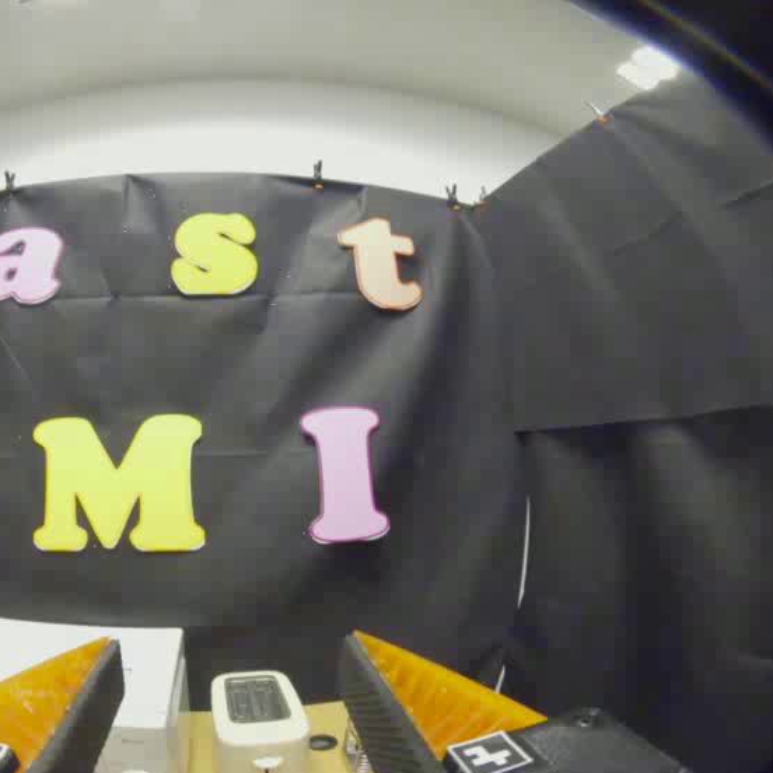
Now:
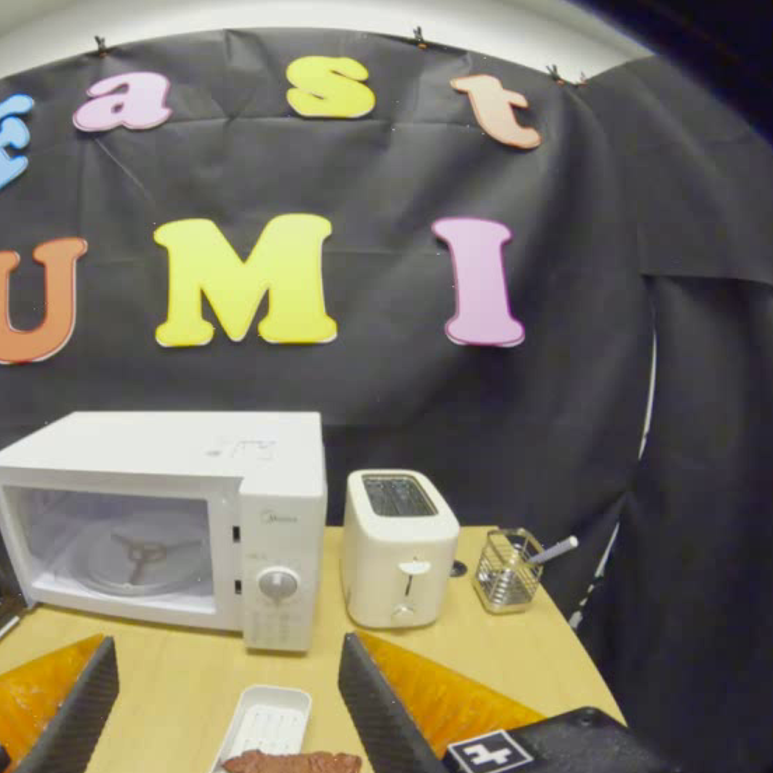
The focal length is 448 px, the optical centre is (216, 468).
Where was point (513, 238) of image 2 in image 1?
[381, 423]
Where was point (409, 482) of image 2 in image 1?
[269, 683]
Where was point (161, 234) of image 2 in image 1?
[40, 432]
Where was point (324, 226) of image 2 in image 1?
[194, 428]
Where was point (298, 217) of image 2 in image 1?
[171, 418]
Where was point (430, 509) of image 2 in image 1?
[284, 711]
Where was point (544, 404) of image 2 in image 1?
[415, 580]
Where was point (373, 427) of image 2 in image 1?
[242, 626]
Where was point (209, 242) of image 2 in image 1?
[84, 445]
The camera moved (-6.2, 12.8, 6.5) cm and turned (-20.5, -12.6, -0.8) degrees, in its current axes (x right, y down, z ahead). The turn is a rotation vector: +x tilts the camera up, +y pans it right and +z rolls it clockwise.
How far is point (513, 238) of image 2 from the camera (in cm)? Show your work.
Same point in image 1: (381, 423)
Lens distortion: too large to triangulate
Depth ≈ 65.0 cm
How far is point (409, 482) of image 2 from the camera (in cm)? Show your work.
Same point in image 1: (269, 683)
Lens distortion: too large to triangulate
Depth ≈ 60.4 cm
